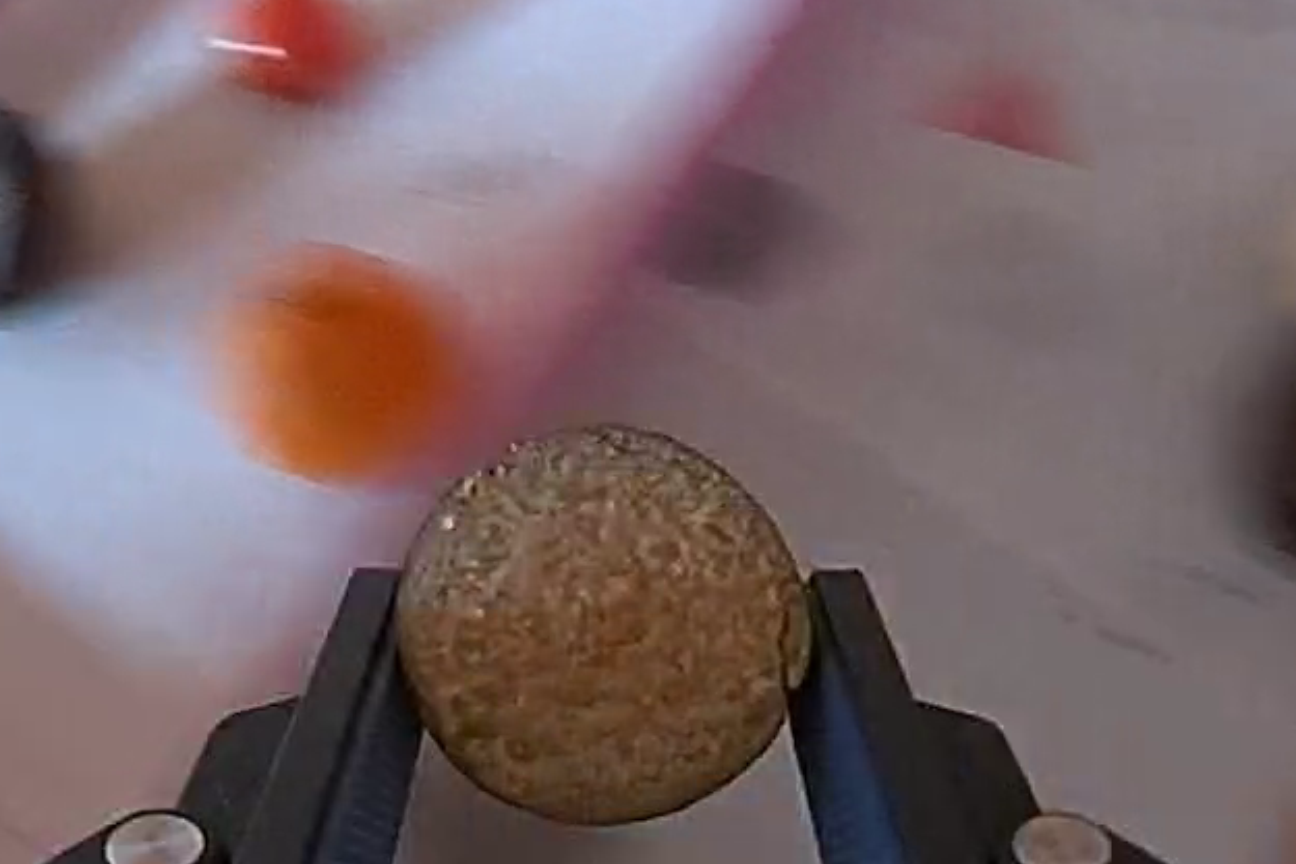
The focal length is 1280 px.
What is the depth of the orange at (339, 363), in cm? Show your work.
Actual span ≈ 3.9 cm
Endpoints: (339, 247), (339, 481)
Apparent span = 481 − 247 = 234 px
Depth = focal length × actual span / apparent span = 1280 × 3.9 / 234 = 21.3 cm
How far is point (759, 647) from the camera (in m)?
0.103
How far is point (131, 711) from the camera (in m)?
0.199
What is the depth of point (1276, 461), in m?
0.188
